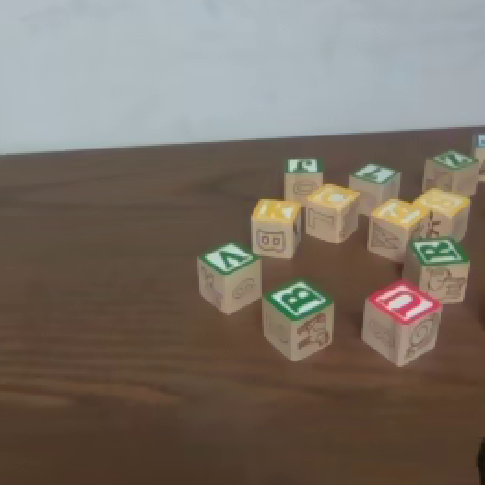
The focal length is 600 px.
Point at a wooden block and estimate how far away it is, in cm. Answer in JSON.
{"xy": [299, 308], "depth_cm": 33.1}
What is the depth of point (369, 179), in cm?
45.1
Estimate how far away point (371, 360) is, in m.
0.333
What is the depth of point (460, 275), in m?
0.358
